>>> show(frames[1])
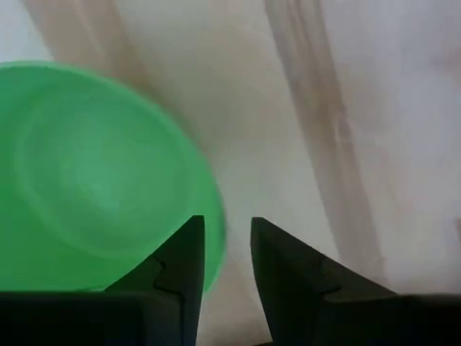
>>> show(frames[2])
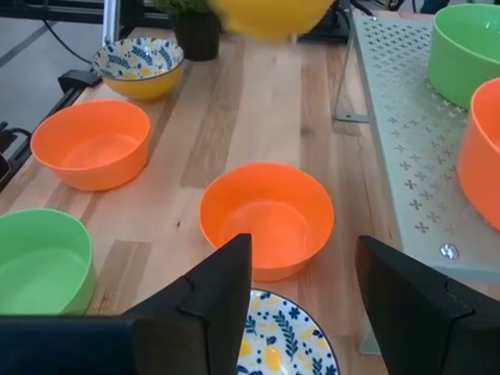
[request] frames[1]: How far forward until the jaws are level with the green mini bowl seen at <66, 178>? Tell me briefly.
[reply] Around 4.9 cm to go.
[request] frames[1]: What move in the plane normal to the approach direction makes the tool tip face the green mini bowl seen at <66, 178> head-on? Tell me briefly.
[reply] Shift it 7.5 cm to the left and 0.1 cm up.
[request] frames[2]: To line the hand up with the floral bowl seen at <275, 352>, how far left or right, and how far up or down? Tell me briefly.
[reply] I'd say 0.8 cm to the left and 14.2 cm down.
